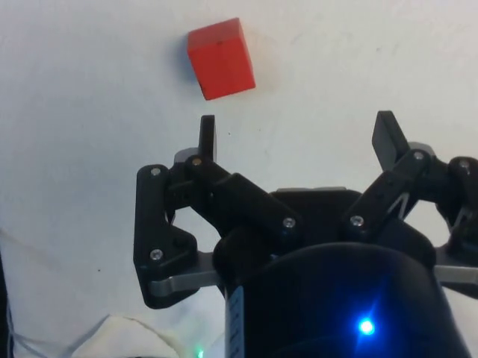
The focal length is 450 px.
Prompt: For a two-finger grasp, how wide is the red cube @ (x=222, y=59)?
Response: Approx. 0.051 m

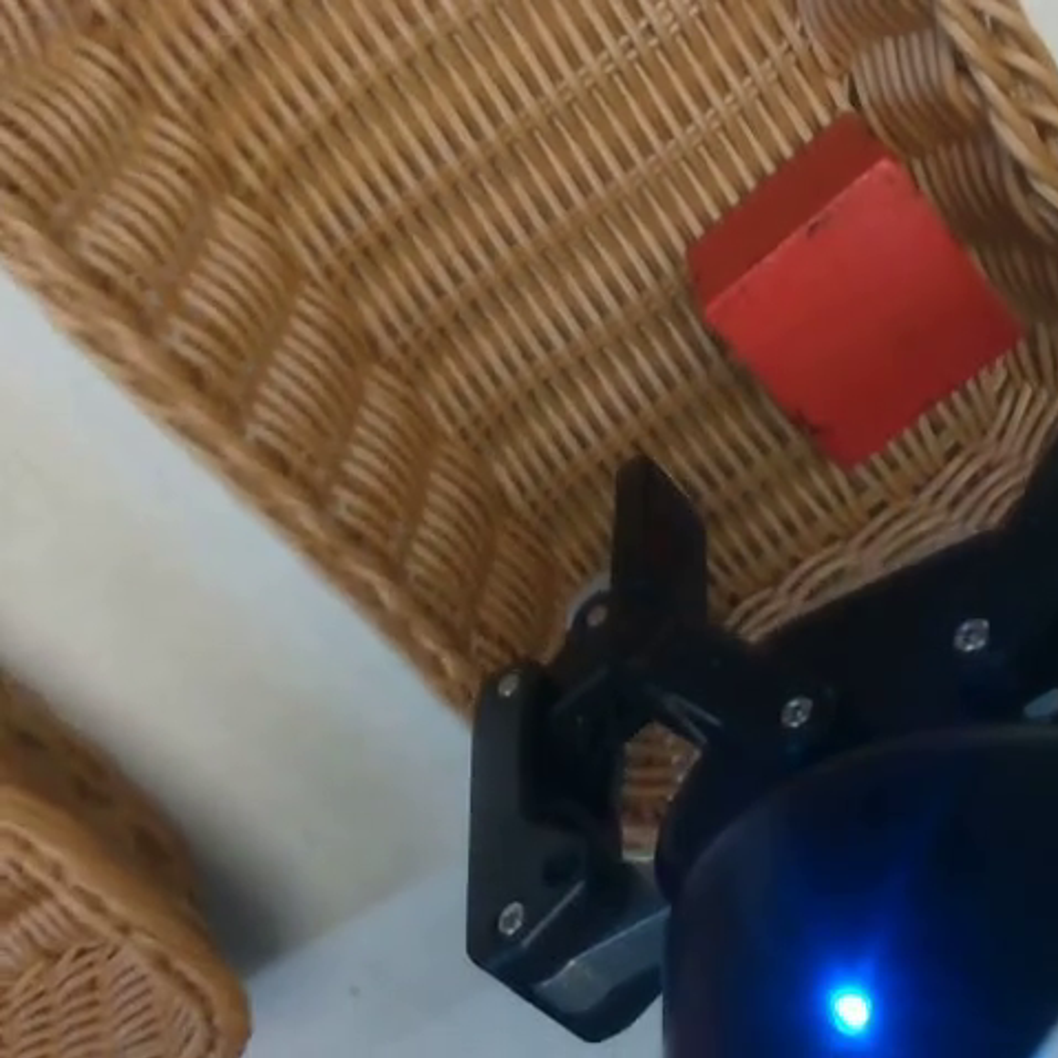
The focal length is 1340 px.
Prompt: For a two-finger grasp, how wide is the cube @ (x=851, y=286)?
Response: Approx. 0.049 m

